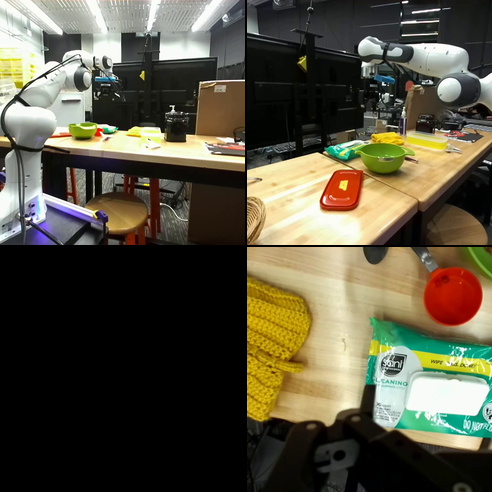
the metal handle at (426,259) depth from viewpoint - 30.7 centimeters.
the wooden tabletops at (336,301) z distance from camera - 36.3 centimeters.
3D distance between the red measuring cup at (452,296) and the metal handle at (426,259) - 6.4 centimeters.
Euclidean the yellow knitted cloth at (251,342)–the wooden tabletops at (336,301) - 13.2 centimeters.
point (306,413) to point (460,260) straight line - 33.5 centimeters.
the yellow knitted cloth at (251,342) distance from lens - 37.6 centimeters.
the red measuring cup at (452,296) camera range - 33.4 centimeters.
